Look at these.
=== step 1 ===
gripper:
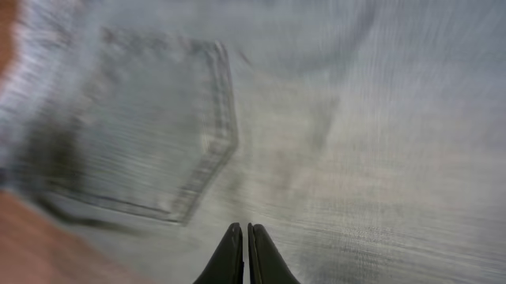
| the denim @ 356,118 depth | 16 centimetres. |
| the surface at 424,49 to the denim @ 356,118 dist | 6 centimetres. |
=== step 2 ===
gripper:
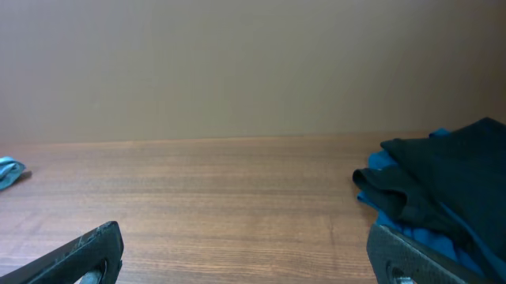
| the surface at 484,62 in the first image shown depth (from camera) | 14 centimetres. |
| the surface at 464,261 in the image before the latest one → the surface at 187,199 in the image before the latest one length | 16 centimetres. |
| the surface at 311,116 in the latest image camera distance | 60 centimetres. |
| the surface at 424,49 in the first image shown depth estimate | 15 centimetres. |
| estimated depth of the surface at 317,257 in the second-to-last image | 15 centimetres. |
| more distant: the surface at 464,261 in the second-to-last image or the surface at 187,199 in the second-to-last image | The surface at 187,199 in the second-to-last image. |
